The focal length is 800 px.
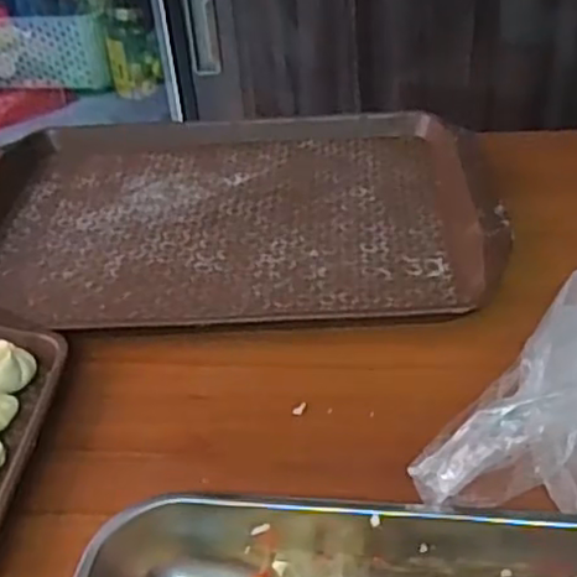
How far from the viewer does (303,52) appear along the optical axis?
4.544 ft

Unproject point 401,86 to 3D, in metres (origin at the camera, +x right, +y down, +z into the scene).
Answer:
(0.198, -0.348, 1.400)

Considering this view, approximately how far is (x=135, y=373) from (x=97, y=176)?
0.922ft

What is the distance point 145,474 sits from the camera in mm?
432

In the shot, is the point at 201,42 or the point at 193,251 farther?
the point at 201,42

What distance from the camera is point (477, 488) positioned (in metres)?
0.378

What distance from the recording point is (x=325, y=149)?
0.734 meters

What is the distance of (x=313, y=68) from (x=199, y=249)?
0.876 m

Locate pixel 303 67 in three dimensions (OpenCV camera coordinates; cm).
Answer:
(2.9, -37.7, 140.1)

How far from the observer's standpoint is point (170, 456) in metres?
0.443

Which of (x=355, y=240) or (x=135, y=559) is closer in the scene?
(x=135, y=559)

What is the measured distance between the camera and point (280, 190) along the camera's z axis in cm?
67.0

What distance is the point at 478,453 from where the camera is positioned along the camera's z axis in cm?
32.9

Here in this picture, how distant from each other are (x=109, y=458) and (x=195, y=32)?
3.532 ft

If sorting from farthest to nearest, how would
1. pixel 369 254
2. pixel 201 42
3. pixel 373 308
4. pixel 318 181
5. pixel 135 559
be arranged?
pixel 201 42 → pixel 318 181 → pixel 369 254 → pixel 373 308 → pixel 135 559

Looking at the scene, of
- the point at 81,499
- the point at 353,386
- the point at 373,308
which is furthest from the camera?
the point at 373,308

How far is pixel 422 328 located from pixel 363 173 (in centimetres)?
21.9

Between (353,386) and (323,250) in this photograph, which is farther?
(323,250)

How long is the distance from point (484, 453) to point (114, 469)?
0.209m

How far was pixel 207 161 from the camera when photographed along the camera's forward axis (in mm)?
734

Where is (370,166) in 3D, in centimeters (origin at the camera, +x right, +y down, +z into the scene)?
(7.2, -10.5, 69.7)

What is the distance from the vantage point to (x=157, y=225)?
25.06 inches

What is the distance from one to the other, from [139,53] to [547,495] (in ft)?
4.181
